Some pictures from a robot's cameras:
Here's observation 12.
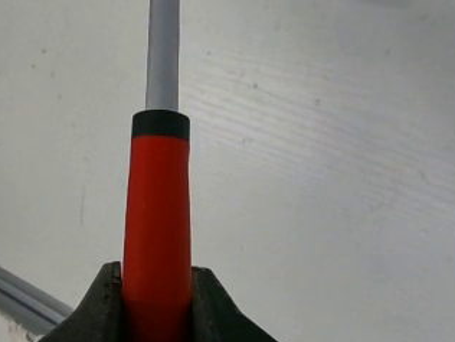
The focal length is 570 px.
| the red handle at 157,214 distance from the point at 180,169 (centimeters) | 1.2 |
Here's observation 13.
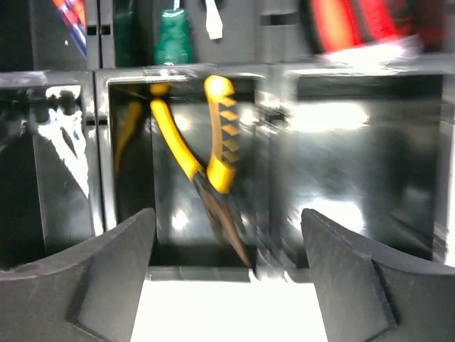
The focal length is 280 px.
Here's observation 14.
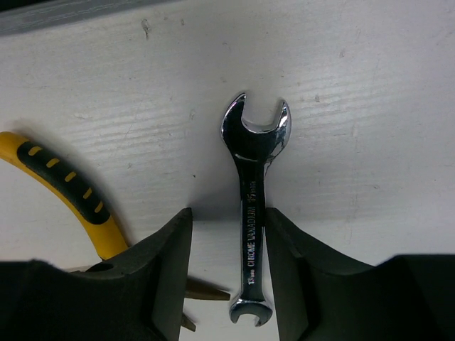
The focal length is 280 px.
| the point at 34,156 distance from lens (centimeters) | 12.3 |
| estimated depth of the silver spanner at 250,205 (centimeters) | 14.5 |
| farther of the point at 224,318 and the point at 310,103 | point at 224,318 |
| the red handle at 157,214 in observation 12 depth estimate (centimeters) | 11.8 |
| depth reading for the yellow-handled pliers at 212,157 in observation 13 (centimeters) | 20.1 |
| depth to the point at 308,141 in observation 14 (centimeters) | 13.1 |
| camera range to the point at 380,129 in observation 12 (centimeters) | 27.3 |
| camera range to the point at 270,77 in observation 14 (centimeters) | 11.8 |
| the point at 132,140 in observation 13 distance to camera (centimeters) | 21.9 |
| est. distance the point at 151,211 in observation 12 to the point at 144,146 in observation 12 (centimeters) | 1.5 |
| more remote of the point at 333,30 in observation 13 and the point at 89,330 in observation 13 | point at 333,30 in observation 13 |
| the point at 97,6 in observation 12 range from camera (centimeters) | 33.4 |
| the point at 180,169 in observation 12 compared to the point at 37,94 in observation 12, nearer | point at 180,169 in observation 12 |
